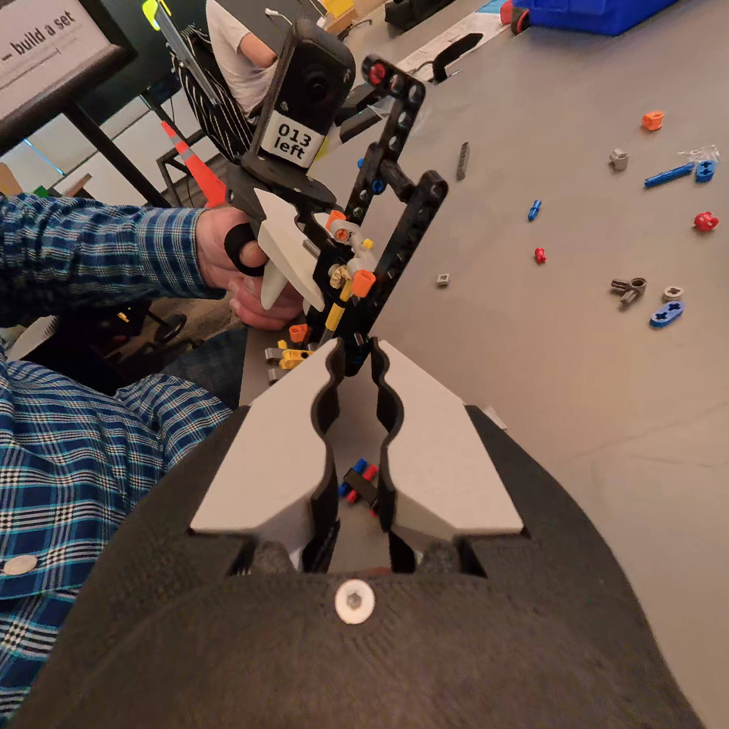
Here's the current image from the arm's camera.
(1) Is the surface at x=721, y=122 out past 14cm from the camera? Answer yes or no.
Solution: yes
(2) what is distance between the surface at x=336, y=466 and the surface at x=264, y=266
I need it in cm.
Solution: roughly 14cm
(3) What distance separates the surface at x=63, y=139 from the camera (cm)?
Solution: roughly 381cm
(4) Check whether the surface at x=218, y=530 lies at a greater depth than the surface at x=642, y=383. Answer yes or no.
Solution: no
(5) I want to know how far the surface at x=336, y=466 is from the camera. I need it in cm.
Solution: roughly 20cm
(6) Now determine: the surface at x=264, y=266 or the surface at x=527, y=185, which is farther from the camera?
Solution: the surface at x=527, y=185
(7) Could you tell me how far apart the surface at x=642, y=383 and the surface at x=218, y=530 really are (cm)?
Solution: roughly 19cm
